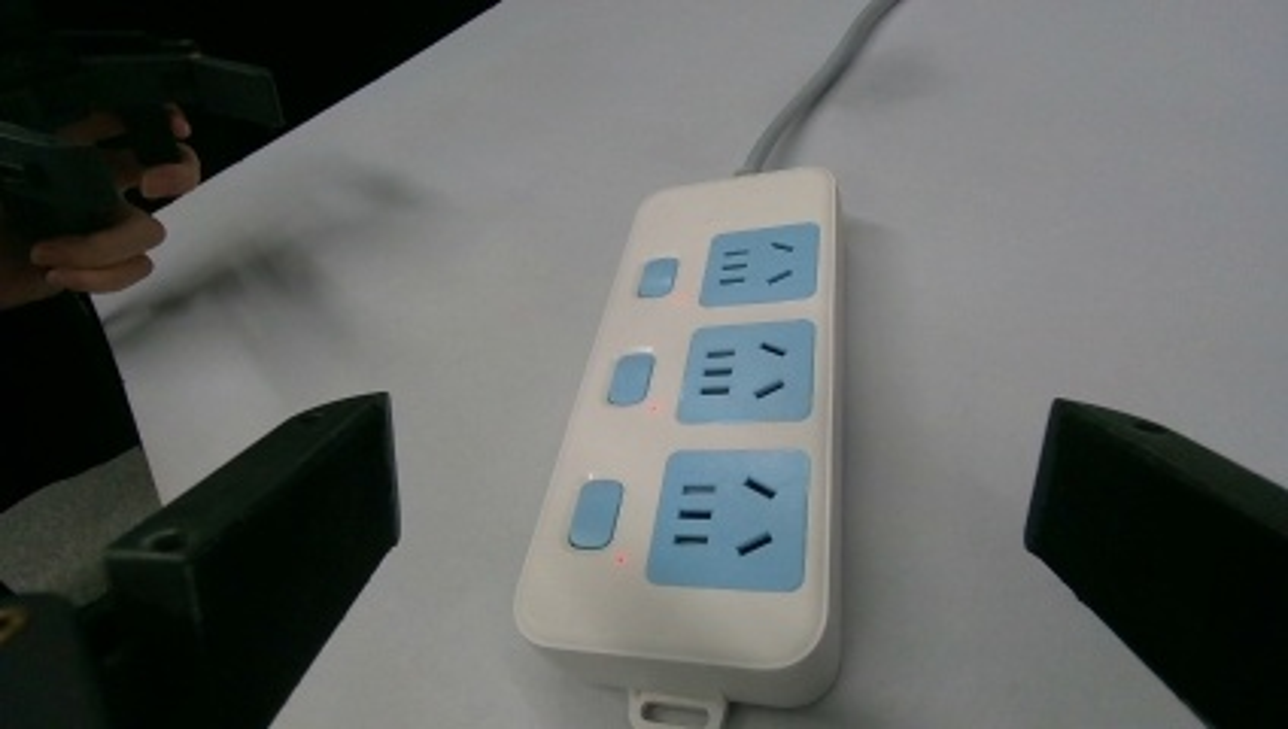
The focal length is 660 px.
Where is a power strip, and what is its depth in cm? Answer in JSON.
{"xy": [678, 599], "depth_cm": 13.8}
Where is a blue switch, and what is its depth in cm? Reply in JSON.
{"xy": [633, 372], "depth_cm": 18.7}
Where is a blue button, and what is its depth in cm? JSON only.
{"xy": [596, 508], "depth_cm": 16.0}
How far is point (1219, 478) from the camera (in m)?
0.07
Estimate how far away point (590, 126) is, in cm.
36.5
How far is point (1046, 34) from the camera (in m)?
0.28
